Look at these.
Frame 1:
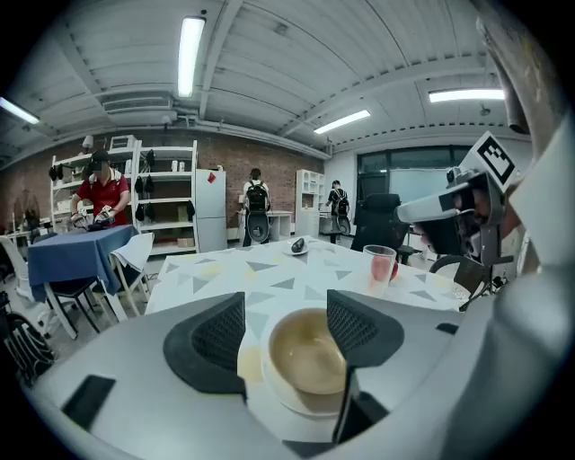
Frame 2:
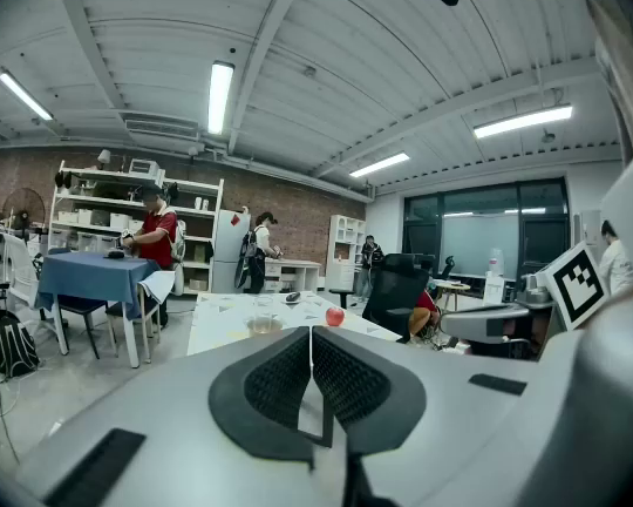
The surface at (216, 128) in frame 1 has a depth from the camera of 225 cm.
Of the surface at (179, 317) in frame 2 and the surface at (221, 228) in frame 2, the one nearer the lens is the surface at (179, 317) in frame 2.
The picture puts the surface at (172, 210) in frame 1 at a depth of 216 cm.
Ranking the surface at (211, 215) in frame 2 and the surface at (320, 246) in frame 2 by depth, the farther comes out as the surface at (320, 246) in frame 2.
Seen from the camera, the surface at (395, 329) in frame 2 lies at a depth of 133 cm.
